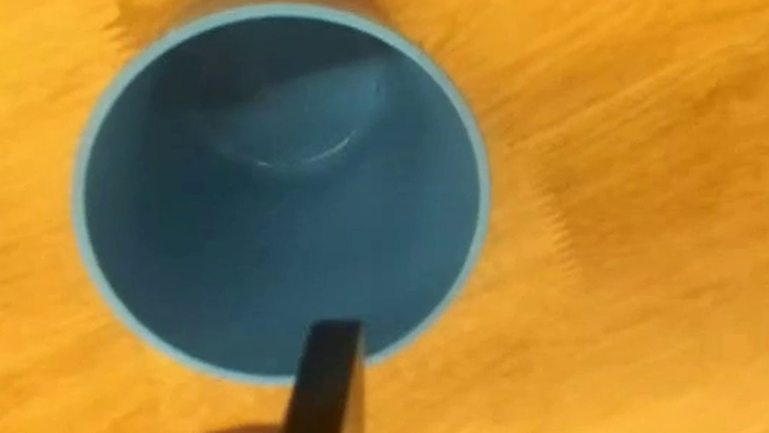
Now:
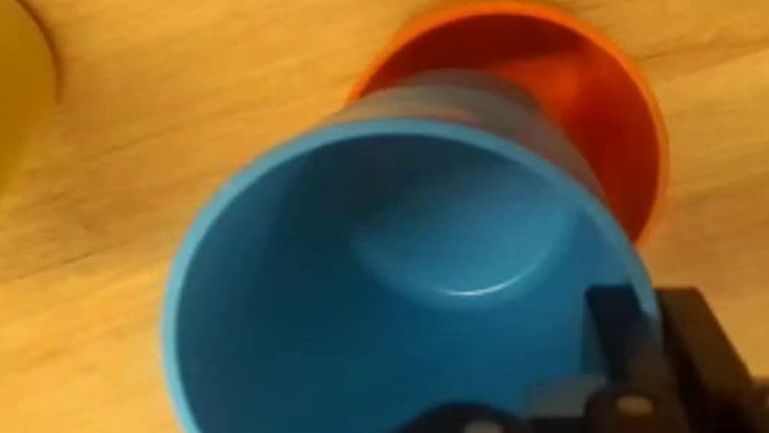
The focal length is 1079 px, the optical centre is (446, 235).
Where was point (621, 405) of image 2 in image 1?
on the gripper
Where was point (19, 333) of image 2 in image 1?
out of view
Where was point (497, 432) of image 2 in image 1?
on the gripper
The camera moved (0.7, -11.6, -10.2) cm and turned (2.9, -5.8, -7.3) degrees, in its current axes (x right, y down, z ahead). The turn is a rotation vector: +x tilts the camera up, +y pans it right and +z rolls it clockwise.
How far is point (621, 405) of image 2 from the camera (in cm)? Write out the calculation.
Match in image 1: it moves with the camera, so can't triangulate
Depth by eye ≈ 12.7 cm
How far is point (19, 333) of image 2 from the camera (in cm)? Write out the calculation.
Match in image 1: out of view, so can't triangulate
Depth by eye ≈ 35.9 cm
